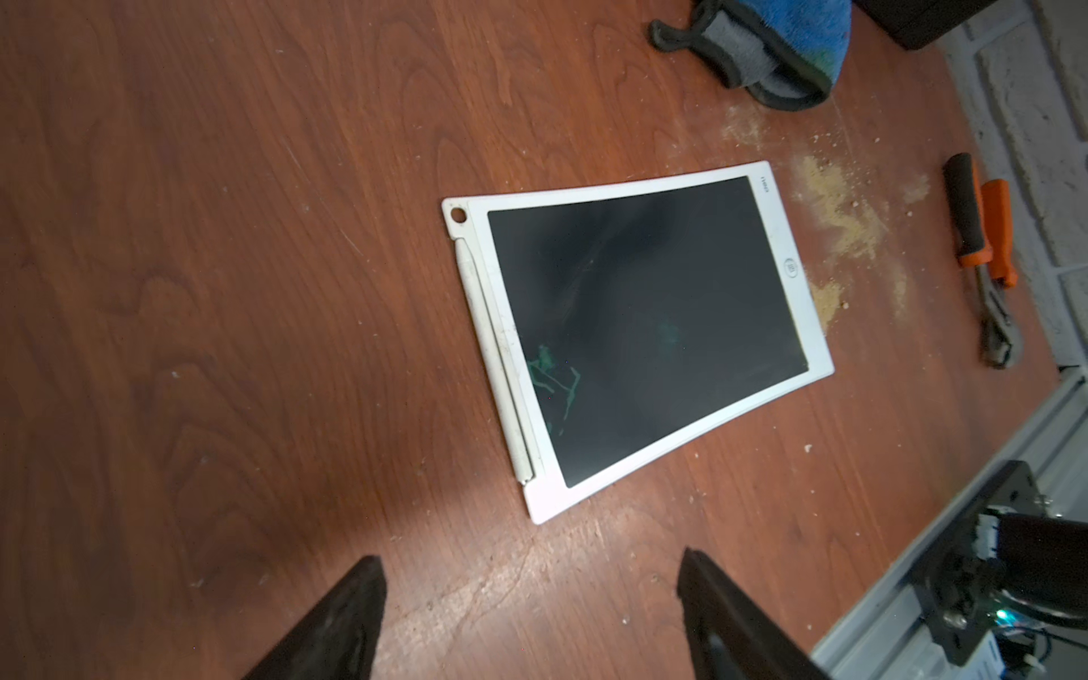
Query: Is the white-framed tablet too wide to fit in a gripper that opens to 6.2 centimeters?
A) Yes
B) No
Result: A
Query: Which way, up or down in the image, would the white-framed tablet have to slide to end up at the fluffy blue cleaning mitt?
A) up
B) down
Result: A
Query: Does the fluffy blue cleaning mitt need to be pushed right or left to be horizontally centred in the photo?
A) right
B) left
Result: B
